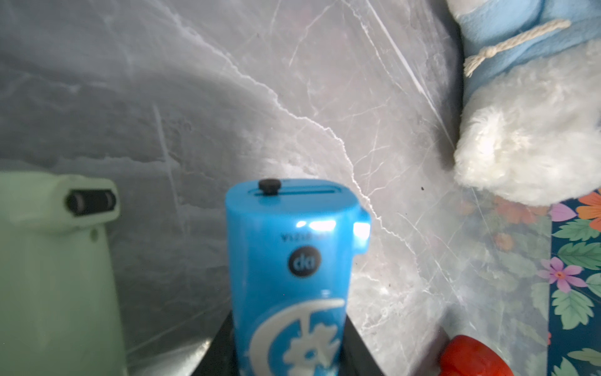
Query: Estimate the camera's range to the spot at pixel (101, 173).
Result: Approx. 3.0 inches.
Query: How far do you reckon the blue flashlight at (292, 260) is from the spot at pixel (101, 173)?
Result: Approx. 3.0 inches.
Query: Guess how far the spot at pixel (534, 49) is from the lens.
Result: Approx. 5.9 inches.
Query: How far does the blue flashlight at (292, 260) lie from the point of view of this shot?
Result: Approx. 2.1 inches.
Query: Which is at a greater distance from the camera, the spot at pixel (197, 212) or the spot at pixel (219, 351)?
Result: The spot at pixel (197, 212).
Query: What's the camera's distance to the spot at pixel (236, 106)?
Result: Approx. 3.9 inches.
